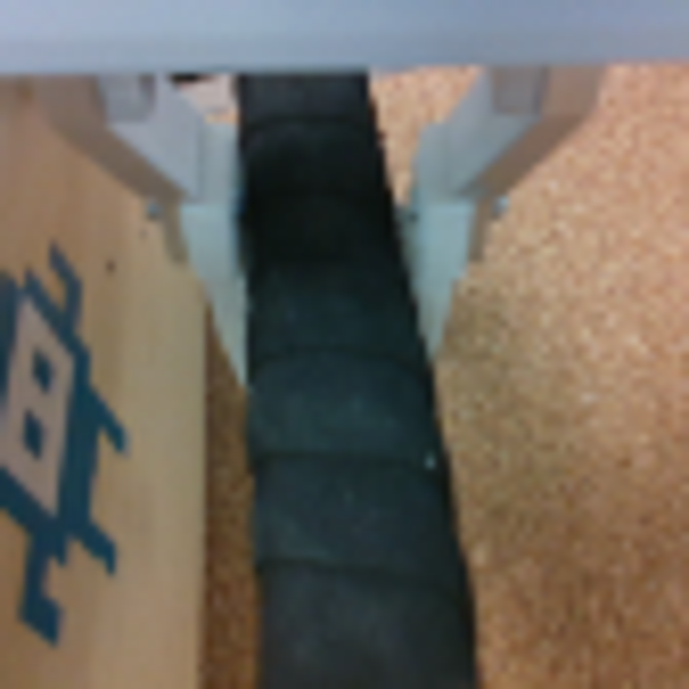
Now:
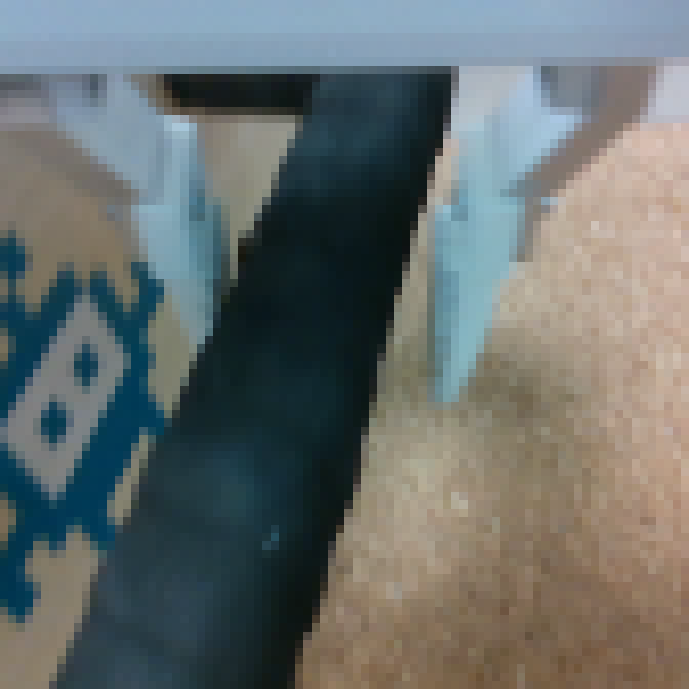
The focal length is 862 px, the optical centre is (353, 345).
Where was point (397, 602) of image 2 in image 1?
out of view
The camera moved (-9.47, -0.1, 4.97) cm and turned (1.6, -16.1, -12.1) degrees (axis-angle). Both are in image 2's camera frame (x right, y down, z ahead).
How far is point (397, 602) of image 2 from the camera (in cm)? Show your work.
Match in image 1: out of view, so can't triangulate
Depth ≈ 26.7 cm
